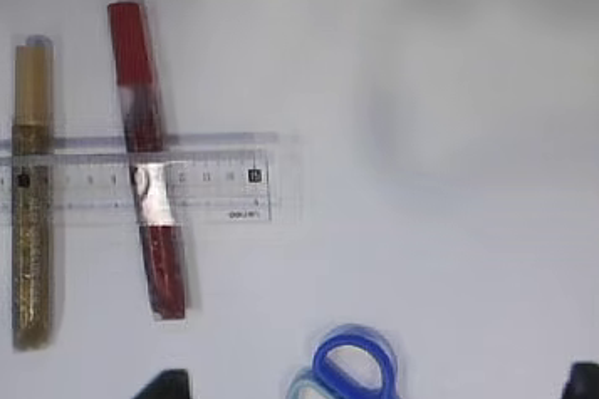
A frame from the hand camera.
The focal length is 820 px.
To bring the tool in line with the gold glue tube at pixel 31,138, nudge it left.
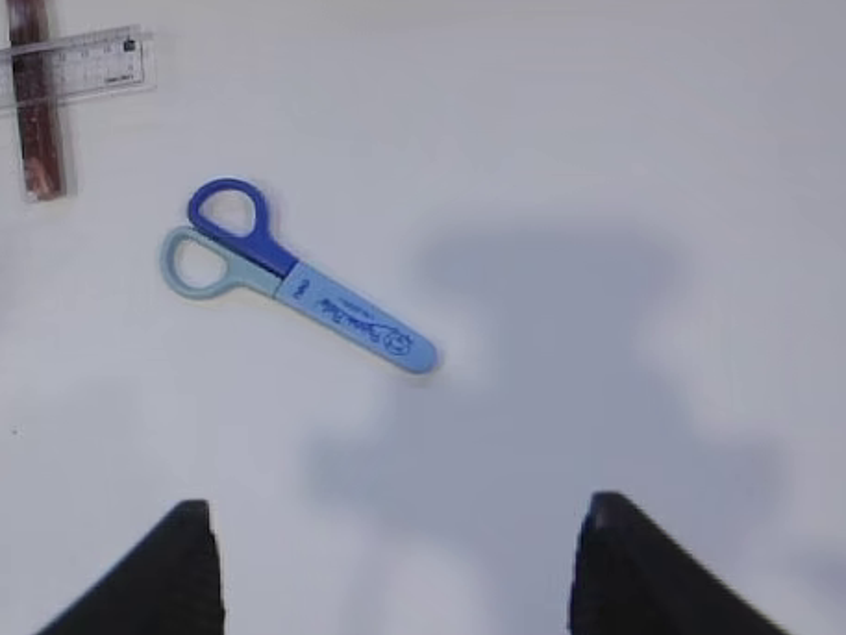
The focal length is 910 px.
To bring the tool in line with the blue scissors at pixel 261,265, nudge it left.
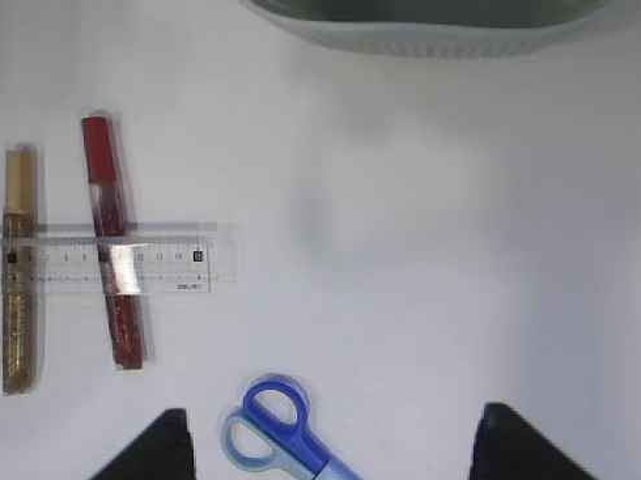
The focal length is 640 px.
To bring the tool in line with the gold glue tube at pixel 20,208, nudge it left.
